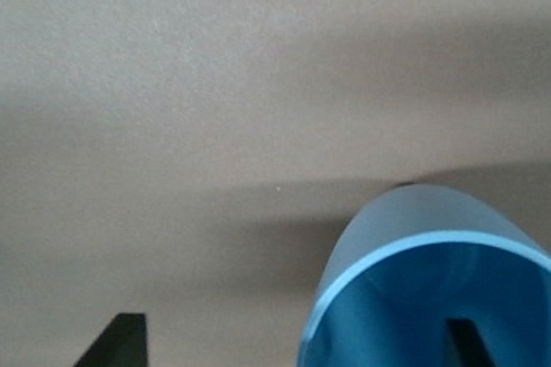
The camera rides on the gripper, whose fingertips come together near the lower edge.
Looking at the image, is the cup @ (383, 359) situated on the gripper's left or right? right
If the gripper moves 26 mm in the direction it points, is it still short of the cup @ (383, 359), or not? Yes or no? yes
